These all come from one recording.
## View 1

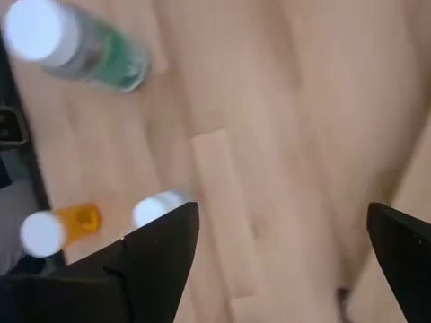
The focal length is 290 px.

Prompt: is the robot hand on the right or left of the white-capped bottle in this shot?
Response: right

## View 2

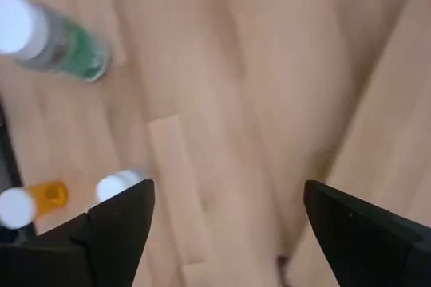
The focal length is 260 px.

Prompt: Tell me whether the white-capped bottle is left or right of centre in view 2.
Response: left

